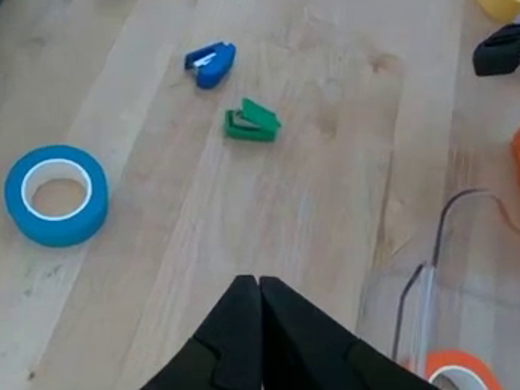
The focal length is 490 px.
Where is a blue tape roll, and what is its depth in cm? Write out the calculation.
Position in the image: (56, 162)
Opposite edges: (5, 195), (108, 195)
Span in pixels = 108 − 5 = 103 px
True span ≈ 6.2 cm
Depth = focal length × true span / span in pixels = 490 × 6.2 / 103 = 29.5 cm
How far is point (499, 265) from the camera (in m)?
0.361
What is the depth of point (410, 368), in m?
0.320
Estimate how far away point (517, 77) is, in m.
0.438
